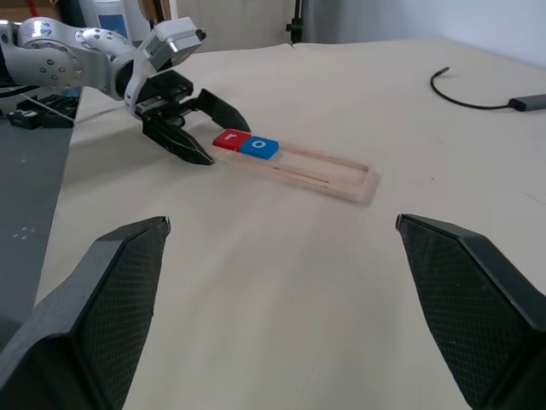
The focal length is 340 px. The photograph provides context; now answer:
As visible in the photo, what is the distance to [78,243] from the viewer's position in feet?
0.842

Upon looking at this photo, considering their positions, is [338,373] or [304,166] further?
[304,166]

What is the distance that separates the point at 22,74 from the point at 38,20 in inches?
2.13

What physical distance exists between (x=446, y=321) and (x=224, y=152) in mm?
309

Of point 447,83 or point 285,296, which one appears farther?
point 447,83

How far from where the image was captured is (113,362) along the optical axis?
65mm

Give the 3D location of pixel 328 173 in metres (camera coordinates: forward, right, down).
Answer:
(0.334, 0.060, -0.031)

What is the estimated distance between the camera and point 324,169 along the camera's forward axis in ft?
1.114

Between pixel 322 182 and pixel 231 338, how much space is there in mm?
175

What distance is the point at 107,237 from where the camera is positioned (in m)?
0.077

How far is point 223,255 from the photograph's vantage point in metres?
0.247

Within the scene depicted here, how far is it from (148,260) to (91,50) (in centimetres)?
33.8

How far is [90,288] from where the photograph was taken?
61 mm

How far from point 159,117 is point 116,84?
62 millimetres

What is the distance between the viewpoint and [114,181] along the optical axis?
0.326 meters

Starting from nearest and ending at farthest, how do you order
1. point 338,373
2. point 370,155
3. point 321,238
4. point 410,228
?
point 410,228 → point 338,373 → point 321,238 → point 370,155

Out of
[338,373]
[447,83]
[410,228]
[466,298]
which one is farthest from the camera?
[447,83]

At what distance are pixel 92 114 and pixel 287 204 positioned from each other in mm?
322

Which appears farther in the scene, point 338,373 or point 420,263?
point 338,373

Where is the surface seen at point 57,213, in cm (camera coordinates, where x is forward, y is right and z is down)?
(28.6, -18.0, 0.7)

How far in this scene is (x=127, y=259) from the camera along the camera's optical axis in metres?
0.071

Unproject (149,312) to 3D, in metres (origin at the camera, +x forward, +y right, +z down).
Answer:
(0.085, -0.030, 0.027)

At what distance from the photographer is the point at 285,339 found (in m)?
0.192
